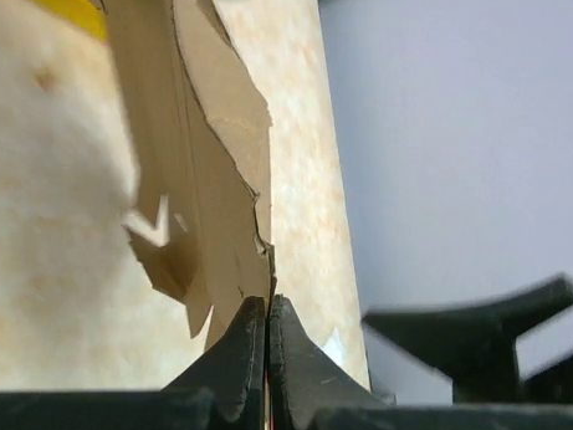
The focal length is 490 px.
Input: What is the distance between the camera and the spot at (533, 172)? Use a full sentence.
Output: From the lens, the spot at (533, 172) is about 70.4 centimetres away.
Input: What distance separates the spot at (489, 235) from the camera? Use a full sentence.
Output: The spot at (489, 235) lies at roughly 73.2 centimetres from the camera.
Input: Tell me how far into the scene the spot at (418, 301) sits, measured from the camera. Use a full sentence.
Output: From where the picture was taken, the spot at (418, 301) is about 78.7 centimetres away.
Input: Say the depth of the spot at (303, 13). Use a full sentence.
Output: The camera's distance to the spot at (303, 13) comes out to 80.6 centimetres.
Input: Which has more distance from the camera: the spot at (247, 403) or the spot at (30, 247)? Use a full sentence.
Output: Of the spot at (30, 247) and the spot at (247, 403), the one with the larger depth is the spot at (30, 247).
